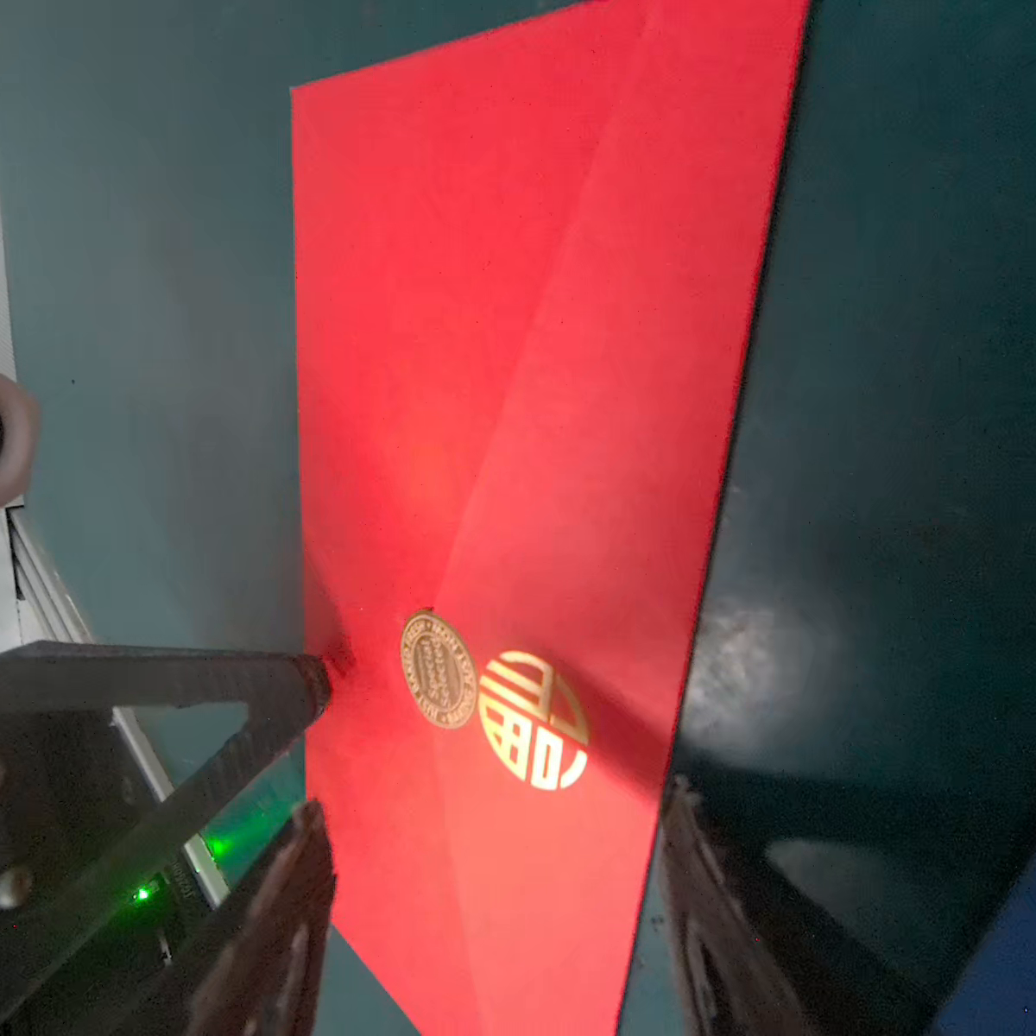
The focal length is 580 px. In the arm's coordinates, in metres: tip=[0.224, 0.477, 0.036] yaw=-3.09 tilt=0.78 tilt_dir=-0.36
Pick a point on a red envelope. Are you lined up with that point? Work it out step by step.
Red envelope: at (535, 174)
Going straight down, the gripper lands at: (559, 779)
Error right in the image ≈ -0.004 m
Error up in the image ≈ 0.099 m
Image right, in the arm's axes = (cos(yaw), sin(yaw)) = (cos(-3.09), sin(-3.09)) = (-0.999, -0.052)
Image up, in the arm's axes = (-sin(yaw), cos(yaw)) = (0.052, -0.999)
Move = error right × image right + error up × image up = -0.004 × (-0.999, -0.052) + 0.099 × (0.052, -0.999) = (0.009, -0.099) m
New position = tip + move = (0.224, 0.477) + (0.009, -0.099) = (0.233, 0.378) m
Distance to move = √(0.009² + (-0.099)²) = 0.099 m
Lined up (within 0.02 m)? 0.099 ≥ 0.02, so no
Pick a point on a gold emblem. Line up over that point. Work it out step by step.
Gold emblem: at (438, 663)
Going straight down, the gripper lands at: (559, 779)
Error right in the image ≈ -0.032 m
Error up in the image ≈ 0.013 m
Image right, in the arm's axes = (cos(yaw), sin(yaw)) = (cos(-3.09), sin(-3.09)) = (-0.999, -0.052)
Image up, in the arm's axes = (-sin(yaw), cos(yaw)) = (0.052, -0.999)
Move = error right × image right + error up × image up = -0.032 × (-0.999, -0.052) + 0.013 × (0.052, -0.999) = (0.033, -0.011) m
New position = tip + move = (0.224, 0.477) + (0.033, -0.011) = (0.257, 0.466) m
Distance to move = √(0.033² + (-0.011)²) = 0.035 m
Lined up already (within 0.02 m)? 0.035 ≥ 0.02, so no
